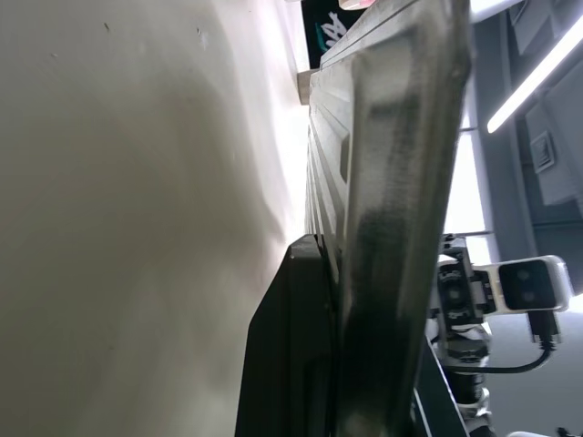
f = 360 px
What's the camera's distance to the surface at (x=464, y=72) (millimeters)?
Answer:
Around 45 millimeters.
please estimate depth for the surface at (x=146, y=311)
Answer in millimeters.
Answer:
Around 82 millimeters.
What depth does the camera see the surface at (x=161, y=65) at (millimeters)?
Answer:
Around 97 millimeters.
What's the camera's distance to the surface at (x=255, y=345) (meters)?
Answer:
Around 0.063 meters.
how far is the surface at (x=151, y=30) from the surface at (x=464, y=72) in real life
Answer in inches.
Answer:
Around 3.2 inches.
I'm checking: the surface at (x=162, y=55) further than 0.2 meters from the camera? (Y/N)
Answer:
N.
